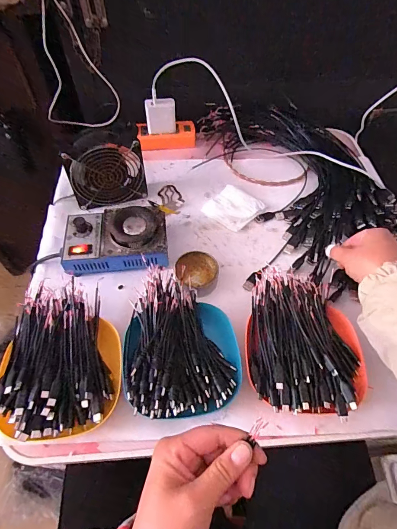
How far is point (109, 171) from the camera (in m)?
0.540
